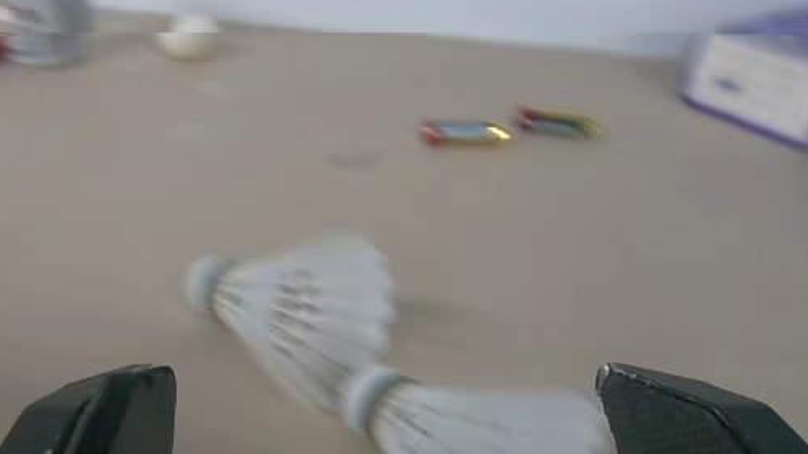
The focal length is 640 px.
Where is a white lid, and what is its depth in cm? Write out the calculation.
Position in the image: (372, 381)
Endpoints: (346, 421), (385, 365)
Span in the image = sqrt((385 - 346)^2 + (421 - 365)^2) = 68 px
Actual span: about 2.5 cm
Distance from the camera = focal length * actual span / span in the image = 640 * 2.5 / 68 = 23.5 cm
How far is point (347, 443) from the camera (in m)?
0.223
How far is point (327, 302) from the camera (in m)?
0.247
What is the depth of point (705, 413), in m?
0.074
